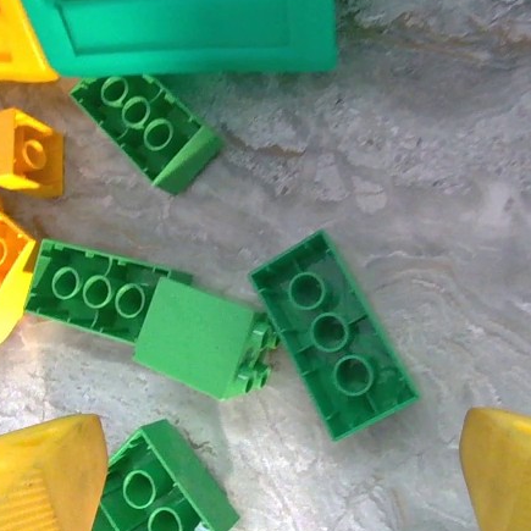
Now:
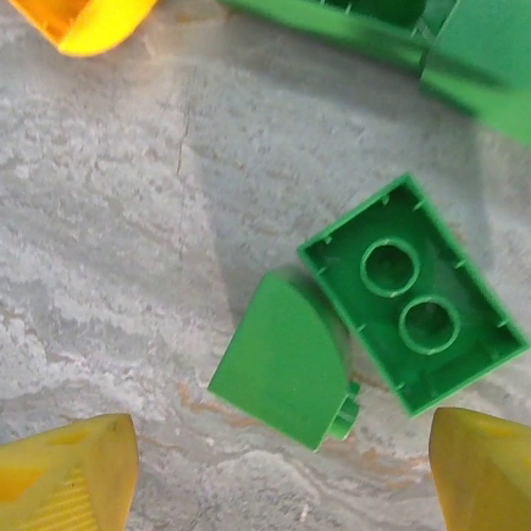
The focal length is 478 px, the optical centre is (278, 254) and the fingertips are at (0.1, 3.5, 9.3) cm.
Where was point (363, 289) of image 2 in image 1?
[125, 505]
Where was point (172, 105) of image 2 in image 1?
[37, 375]
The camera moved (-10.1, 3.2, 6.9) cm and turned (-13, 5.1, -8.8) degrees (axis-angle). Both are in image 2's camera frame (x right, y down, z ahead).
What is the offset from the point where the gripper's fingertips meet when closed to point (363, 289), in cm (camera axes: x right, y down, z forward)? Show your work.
Match in image 1: (125, 505)
Lens distortion: small
With the camera's turn undone = (125, 505) rotated by (13, -5.1, 8.8) degrees = (64, 358)
Disparity in x = 64 - 363 = -299 px
Pixels from centre = 64 - 278 = -214 px
Depth = (focal length · move right - pixels from centre · move ahead) / disparity = (478 · (-10.1) - (-214) · 6.9) / (-299) = (-4827.8 - (-1476.6)) / (-299) = -3351.2 / (-299) = 11.2 cm
Right of the camera = (x - centre x) · depth / focal length = (363 - 278) · 11.2 / 478 = 2.0 cm
Down from the camera = (y - centre y) · depth / focal length = (289 - 254) · 11.2 / 478 = 0.8 cm
Offset = (right, down, depth) - fingertips = (2.0, 0.8, 11.2) - (0.1, 3.5, 9.3) = (1.9, -2.7, 1.9) cm
Between the fingers? no
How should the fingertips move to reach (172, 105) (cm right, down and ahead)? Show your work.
Match in image 1: (37, 375)
Lens distortion: small
With the camera's turn undone = (37, 375) rotated by (13, -5.1, 8.8) degrees = (-21, 225)
Disparity in x = -21 - 172 = -193 px
Pixels from centre = -21 - 278 = -299 px
Depth = (focal length · move right - pixels from centre · move ahead) / disparity = (478 · (-10.1) - (-299) · 6.9) / (-193) = (-4827.8 - (-2063.1)) / (-193) = -2764.7 / (-193) = 14.3 cm
Right of the camera = (x - centre x) · depth / focal length = (172 - 278) · 14.3 / 478 = -3.2 cm
Down from the camera = (y - centre y) · depth / focal length = (105 - 254) · 14.3 / 478 = -4.5 cm
Offset = (right, down, depth) - fingertips = (-3.2, -4.5, 14.3) - (0.1, 3.5, 9.3) = (-3.3, -8.0, 5.0) cm
Between the fingers? no
